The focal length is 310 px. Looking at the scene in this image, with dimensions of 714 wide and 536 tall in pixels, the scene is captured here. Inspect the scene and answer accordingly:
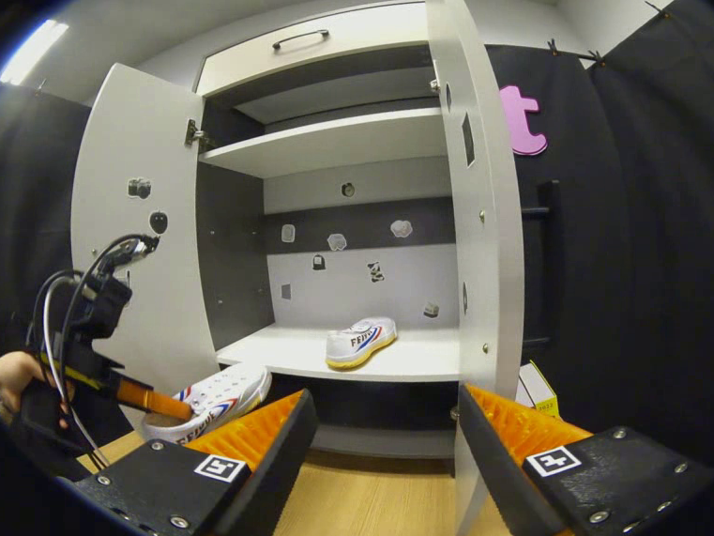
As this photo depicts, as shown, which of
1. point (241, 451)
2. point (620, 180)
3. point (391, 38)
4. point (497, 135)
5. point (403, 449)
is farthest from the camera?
point (620, 180)

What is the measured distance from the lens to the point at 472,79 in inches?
5.69

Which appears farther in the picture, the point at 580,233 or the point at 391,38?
the point at 580,233

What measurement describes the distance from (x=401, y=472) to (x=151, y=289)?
2.363 feet

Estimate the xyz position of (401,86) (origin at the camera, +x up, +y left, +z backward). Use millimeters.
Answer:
(512, -101, -613)

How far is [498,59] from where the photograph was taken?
2.463 ft

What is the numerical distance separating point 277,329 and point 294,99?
726mm

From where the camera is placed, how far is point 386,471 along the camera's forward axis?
1.905 ft

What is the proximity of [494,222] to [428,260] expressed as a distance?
639 mm

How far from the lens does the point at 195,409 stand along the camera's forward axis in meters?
0.317

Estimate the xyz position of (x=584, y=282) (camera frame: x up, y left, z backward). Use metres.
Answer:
(-0.065, -0.729, -0.757)

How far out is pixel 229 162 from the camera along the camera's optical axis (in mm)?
641

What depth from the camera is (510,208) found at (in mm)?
155

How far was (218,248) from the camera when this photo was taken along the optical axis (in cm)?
67.3

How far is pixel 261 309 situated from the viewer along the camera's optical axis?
848 mm

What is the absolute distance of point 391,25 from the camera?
0.402m

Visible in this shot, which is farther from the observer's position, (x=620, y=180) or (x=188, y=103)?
(x=620, y=180)

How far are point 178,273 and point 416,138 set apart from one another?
0.594 metres

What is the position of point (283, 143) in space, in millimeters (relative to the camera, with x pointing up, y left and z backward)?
(289, 156, -556)

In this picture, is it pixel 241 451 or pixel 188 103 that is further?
pixel 188 103

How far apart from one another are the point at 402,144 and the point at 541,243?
0.558 meters

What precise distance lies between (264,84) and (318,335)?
0.724 meters

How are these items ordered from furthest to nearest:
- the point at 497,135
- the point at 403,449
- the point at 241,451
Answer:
the point at 403,449 > the point at 497,135 > the point at 241,451
